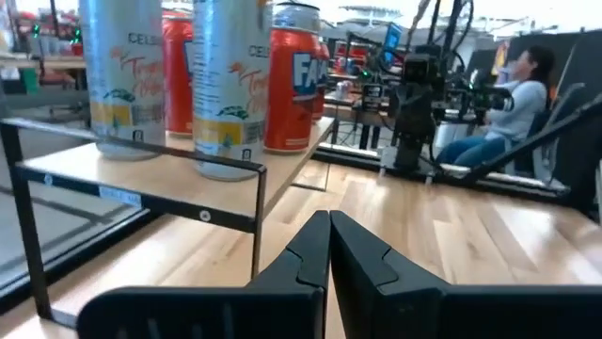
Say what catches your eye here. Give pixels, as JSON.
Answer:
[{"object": "person", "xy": [514, 104]}]

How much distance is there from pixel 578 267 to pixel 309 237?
0.553m

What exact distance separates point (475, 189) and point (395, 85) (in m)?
0.336

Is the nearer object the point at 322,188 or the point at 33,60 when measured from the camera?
the point at 322,188

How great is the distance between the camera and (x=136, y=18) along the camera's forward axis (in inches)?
8.85

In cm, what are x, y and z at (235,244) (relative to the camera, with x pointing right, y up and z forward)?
(-9.2, -9.8, 41.4)

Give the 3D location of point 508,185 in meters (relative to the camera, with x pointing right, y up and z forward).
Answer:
(0.479, -0.030, 0.704)

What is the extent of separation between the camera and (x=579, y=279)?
1.368ft

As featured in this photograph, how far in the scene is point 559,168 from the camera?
702mm

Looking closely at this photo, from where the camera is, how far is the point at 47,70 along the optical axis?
290.4cm

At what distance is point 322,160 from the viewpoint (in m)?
0.793

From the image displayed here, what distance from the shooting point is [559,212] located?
634 mm

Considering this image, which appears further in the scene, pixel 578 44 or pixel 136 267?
pixel 578 44

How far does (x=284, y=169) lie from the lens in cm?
28.0

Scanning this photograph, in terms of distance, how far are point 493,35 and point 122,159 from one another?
5354mm

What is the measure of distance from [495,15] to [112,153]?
213.64 inches

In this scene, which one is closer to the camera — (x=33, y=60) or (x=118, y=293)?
(x=118, y=293)

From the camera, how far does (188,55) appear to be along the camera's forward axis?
11.88 inches
